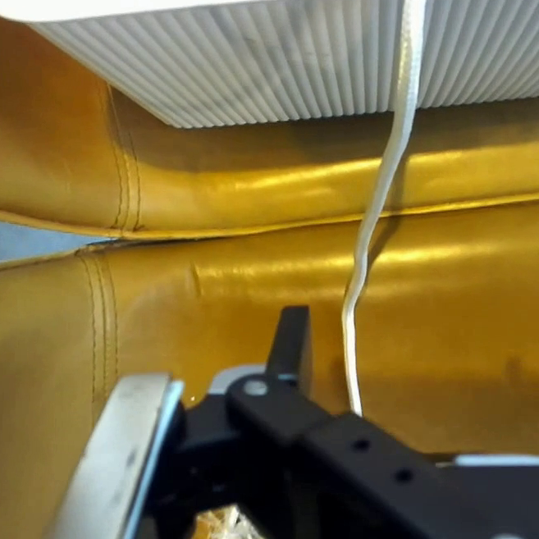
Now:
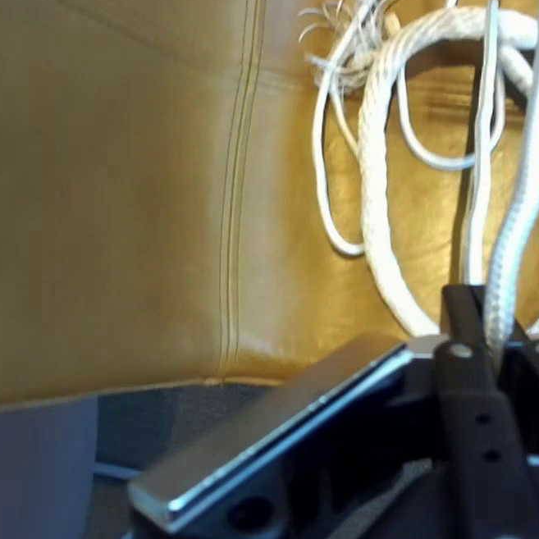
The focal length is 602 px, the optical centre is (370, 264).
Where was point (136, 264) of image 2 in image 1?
out of view
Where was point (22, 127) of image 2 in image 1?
out of view
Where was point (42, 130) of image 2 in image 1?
out of view
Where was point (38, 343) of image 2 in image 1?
out of view
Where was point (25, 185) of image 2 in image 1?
out of view
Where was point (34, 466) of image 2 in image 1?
out of view
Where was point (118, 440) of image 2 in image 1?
out of view
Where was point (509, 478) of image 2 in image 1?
on the gripper
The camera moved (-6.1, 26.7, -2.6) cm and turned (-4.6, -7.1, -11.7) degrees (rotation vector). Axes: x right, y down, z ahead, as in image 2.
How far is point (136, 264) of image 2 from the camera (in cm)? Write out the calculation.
In image 1: out of view, so can't triangulate
Depth ≈ 32.7 cm
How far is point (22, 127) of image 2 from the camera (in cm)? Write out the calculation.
In image 1: out of view, so can't triangulate
Depth ≈ 25.5 cm
